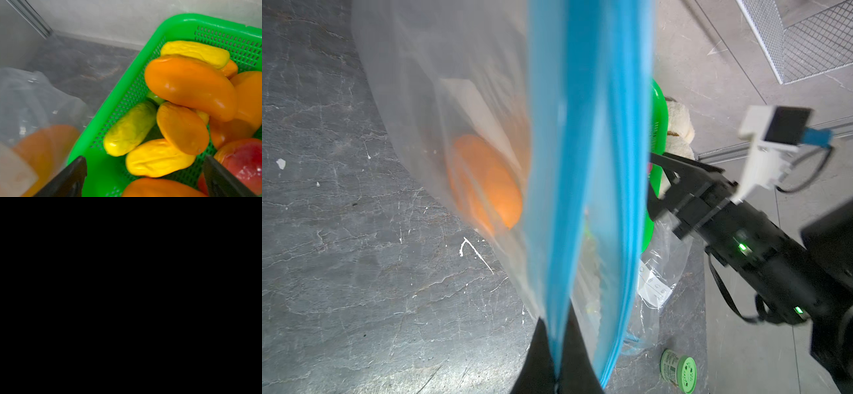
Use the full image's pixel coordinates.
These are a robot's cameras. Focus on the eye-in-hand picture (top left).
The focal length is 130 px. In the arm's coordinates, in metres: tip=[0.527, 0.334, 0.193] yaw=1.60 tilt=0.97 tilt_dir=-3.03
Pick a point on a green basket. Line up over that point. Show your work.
Green basket: at (228, 23)
Where the gripper would land: (156, 163)
Offset right in the image: about 0.136 m
Offset up in the image: about 0.205 m
Image right, in the arm's axes = (cos(yaw), sin(yaw)) = (cos(1.60), sin(1.60)) = (-0.029, 1.000)
Image up, in the arm's axes = (-sin(yaw), cos(yaw)) = (-1.000, -0.029)
Move = offset right * image right + offset up * image up = 0.136 * (-0.029, 1.000) + 0.205 * (-1.000, -0.029) = (-0.209, 0.130) m
Target = tip + move = (0.527, 0.334) + (-0.209, 0.130) = (0.318, 0.464) m
Distance to move = sqrt((-0.209)^2 + 0.130^2) = 0.246 m
Lined up before the move (within 0.02 m)? 0.246 >= 0.02, so no
